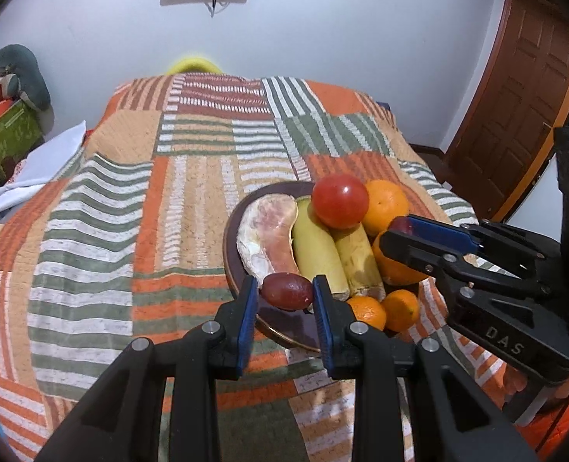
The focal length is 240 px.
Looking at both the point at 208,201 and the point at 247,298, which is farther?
the point at 208,201

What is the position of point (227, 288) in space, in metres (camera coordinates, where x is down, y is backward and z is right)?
(0.047, -0.187, -0.047)

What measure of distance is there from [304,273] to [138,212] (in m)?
0.176

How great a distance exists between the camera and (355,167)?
33.6 cm

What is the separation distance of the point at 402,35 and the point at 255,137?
1409 mm

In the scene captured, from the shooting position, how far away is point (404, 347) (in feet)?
0.227

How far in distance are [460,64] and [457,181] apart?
101.1 centimetres

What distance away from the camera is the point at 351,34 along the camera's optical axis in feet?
3.051

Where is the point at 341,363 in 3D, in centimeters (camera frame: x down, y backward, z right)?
(4.3, -6.7, 1.8)

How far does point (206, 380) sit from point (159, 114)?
0.397 m

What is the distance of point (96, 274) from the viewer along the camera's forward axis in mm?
158

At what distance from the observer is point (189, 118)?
1.103ft

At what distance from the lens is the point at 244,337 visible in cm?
7.9

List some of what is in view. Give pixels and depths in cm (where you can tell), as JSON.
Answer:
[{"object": "wooden door", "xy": [519, 108]}, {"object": "red tomato", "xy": [339, 201], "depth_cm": 18.2}, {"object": "patchwork bedspread", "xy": [130, 204], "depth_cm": 21.9}, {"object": "dark round plate", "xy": [286, 334], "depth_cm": 15.2}, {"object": "dark red grape", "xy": [287, 290], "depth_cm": 11.3}]

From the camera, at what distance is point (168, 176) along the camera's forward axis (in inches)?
10.39

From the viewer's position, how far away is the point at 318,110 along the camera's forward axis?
1.369ft

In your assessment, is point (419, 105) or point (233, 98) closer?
point (233, 98)

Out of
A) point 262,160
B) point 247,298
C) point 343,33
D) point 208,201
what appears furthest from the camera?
point 343,33
